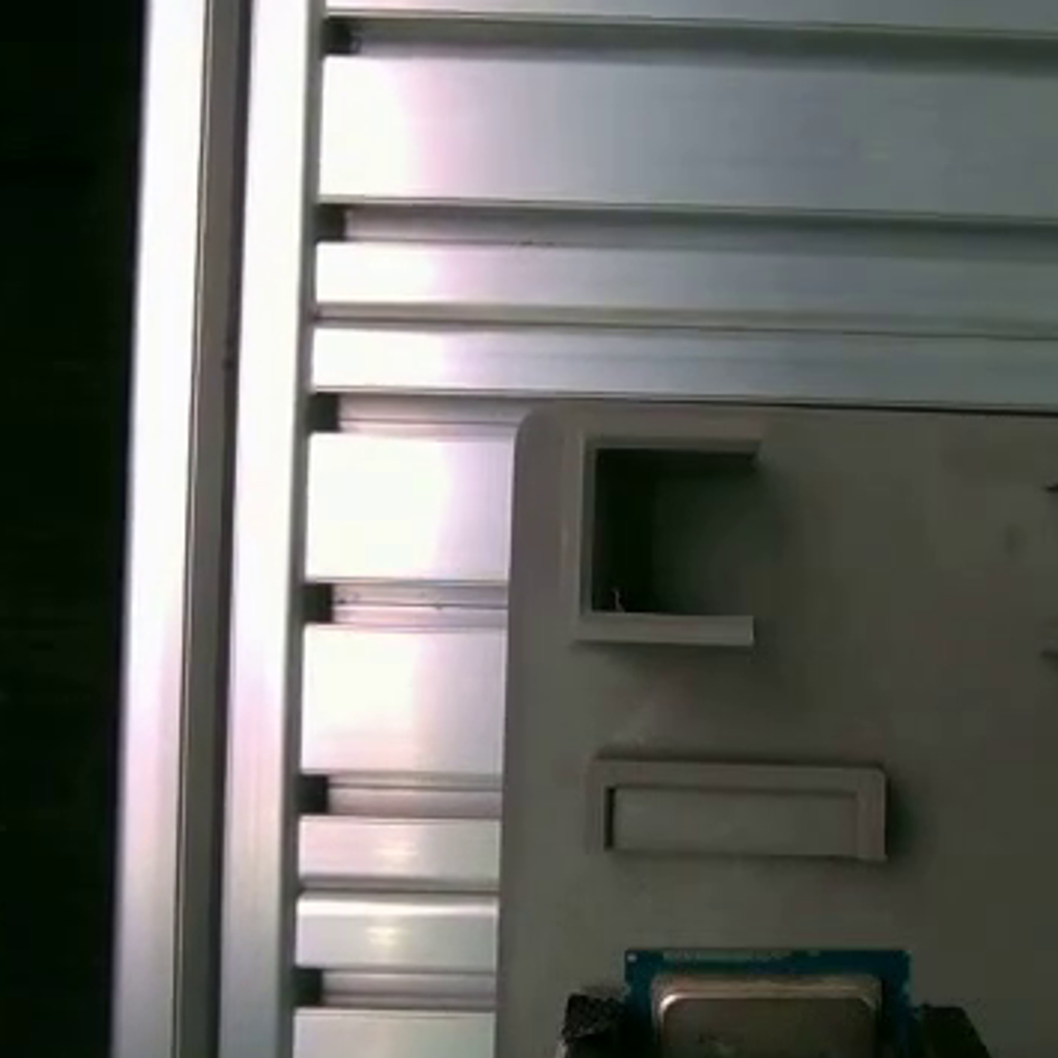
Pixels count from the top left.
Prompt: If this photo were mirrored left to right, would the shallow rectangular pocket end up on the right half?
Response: no

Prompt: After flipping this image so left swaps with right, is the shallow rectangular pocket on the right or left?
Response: left

